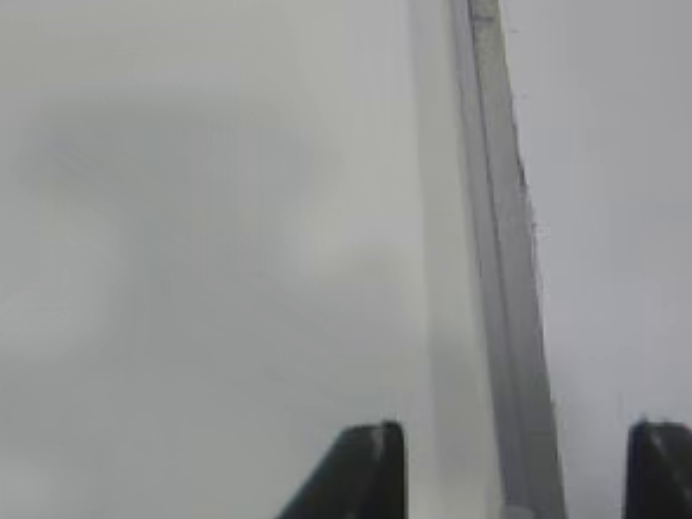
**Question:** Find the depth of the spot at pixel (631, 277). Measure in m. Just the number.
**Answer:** 0.370

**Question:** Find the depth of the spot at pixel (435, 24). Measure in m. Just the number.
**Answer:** 0.435

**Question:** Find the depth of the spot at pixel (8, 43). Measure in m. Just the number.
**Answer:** 0.456

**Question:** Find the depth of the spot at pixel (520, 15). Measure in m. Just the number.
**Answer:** 0.432

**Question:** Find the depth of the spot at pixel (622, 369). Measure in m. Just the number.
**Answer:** 0.355

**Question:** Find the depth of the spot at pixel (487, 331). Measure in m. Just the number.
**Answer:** 0.368

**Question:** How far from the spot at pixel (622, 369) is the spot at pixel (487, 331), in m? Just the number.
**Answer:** 0.044

